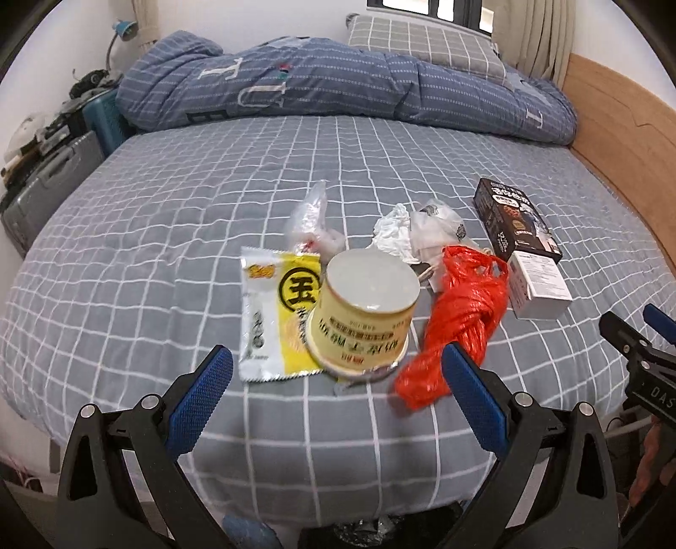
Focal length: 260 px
Input: Of the spot at (227, 303) and the spot at (309, 62), which is a longer way from the camera?
(A) the spot at (309, 62) (B) the spot at (227, 303)
Output: (A) the spot at (309, 62)
Input: Which one is closer up, the spot at (405, 130) or the spot at (269, 184)?
(A) the spot at (405, 130) (B) the spot at (269, 184)
Output: (B) the spot at (269, 184)
Input: Say the depth of the spot at (259, 334).
(A) 19.8 cm (B) 28.4 cm (C) 40.6 cm (D) 58.2 cm
Output: (A) 19.8 cm
